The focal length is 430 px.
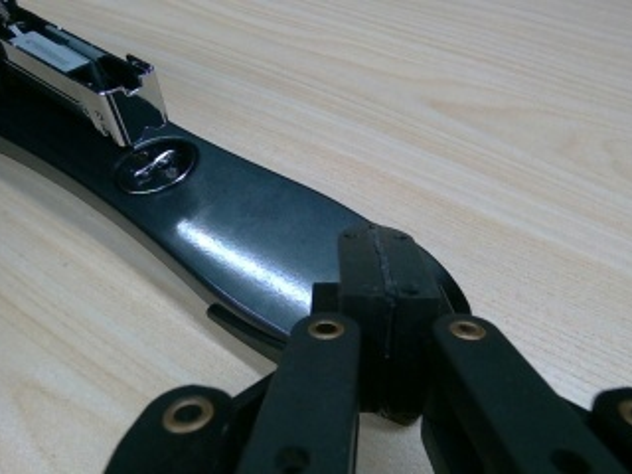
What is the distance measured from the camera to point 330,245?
10.2 centimetres

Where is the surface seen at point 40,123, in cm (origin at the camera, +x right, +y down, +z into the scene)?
(-9.7, -4.0, 15.5)

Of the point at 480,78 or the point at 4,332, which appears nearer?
the point at 4,332

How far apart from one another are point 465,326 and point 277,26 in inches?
8.57

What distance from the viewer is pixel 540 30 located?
242 millimetres

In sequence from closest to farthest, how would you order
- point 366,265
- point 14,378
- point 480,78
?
point 366,265, point 14,378, point 480,78

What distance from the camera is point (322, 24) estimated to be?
0.241 metres

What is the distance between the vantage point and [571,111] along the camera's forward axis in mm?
191

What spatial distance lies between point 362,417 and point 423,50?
19.3cm

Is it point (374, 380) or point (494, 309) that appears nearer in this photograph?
point (374, 380)

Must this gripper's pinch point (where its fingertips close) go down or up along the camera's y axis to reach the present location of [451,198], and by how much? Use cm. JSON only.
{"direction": "up", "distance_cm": 2.1}

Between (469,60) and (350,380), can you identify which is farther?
(469,60)

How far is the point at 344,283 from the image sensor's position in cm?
7.8

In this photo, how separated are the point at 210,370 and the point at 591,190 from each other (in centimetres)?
15.0

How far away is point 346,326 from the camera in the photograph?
2.78 inches

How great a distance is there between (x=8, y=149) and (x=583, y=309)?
0.204 m

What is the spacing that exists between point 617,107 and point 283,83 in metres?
0.157

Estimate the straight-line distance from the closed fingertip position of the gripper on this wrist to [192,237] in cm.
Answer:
5.0

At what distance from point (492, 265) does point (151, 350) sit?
0.106 metres

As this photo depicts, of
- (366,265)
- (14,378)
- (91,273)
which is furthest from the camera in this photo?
(91,273)

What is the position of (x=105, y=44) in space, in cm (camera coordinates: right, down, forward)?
(-10.8, -9.9, 22.3)

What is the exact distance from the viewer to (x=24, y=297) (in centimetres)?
12.9

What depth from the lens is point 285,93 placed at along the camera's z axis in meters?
0.197

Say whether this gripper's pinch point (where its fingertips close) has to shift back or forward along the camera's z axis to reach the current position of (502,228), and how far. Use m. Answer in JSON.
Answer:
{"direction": "forward", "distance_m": 0.035}

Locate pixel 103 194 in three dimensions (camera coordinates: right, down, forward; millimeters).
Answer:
(-66, -13, 136)

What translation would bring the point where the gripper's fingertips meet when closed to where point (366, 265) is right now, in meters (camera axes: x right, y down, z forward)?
(-0.003, -0.001, -0.028)

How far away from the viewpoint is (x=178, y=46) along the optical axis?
0.733 feet
